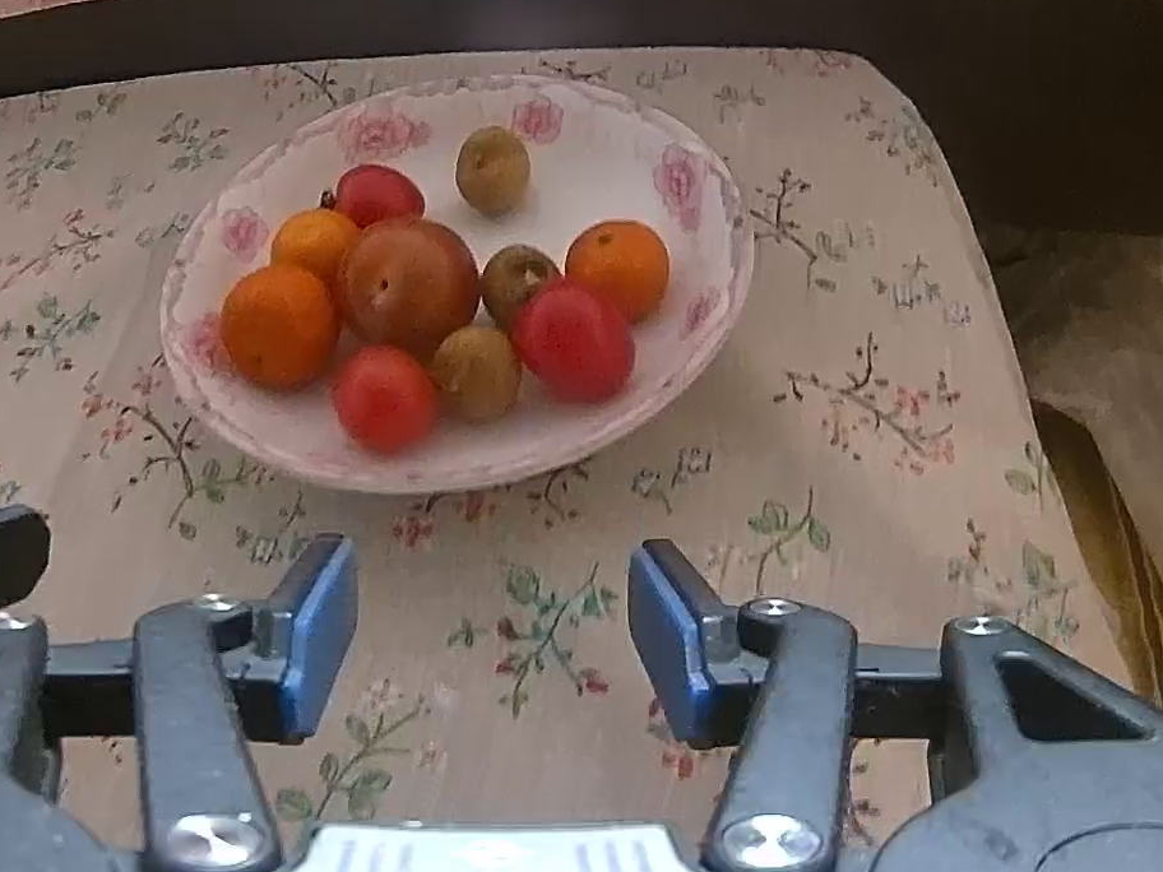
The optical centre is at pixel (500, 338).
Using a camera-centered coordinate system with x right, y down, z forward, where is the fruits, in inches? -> -0.9, -0.6, 10.6
